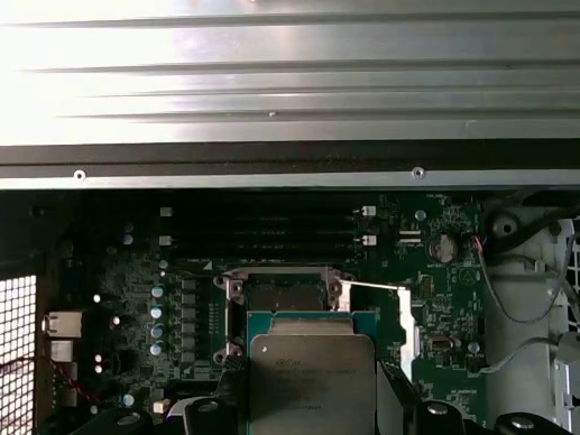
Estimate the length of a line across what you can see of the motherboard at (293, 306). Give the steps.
Actual size ≈ 30.3 cm
Edge pixels: (59, 305), (482, 307)
Size in pixels = sqrt((482 - 59)^2 + (307 - 305)^2) = 423 px
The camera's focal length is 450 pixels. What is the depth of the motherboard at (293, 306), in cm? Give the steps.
Depth = focal length * actual size / size in pixels = 450 * 30.3 / 423 = 32.2 cm
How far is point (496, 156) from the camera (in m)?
0.17
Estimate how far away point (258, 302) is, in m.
0.32
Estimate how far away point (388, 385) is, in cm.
12.7
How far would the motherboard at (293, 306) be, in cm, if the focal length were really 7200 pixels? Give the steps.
Depth = focal length * actual size / size in pixels = 7200 * 30.3 / 423 = 515.7 cm
